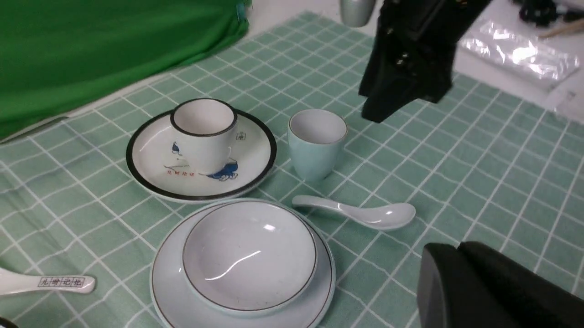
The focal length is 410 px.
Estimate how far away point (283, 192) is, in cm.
52.2
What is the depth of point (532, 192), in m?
0.563
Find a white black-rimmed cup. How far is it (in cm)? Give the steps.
Position in the image: (203, 117)
Edges: (203, 98), (203, 174)
Apparent size = 174 - 98 = 76 px
Real size ≈ 9.4 cm
Depth = focal length · real size / apparent size = 410 · 9.4 / 76 = 50.7 cm
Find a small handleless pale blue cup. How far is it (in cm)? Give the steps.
Position in the image: (317, 126)
Edges: (303, 179), (323, 109)
Apparent size = √((323 - 303)² + (179 - 109)²) = 73 px
Real size ≈ 9.3 cm
Depth = focal length · real size / apparent size = 410 · 9.3 / 73 = 52.2 cm
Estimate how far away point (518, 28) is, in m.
0.974
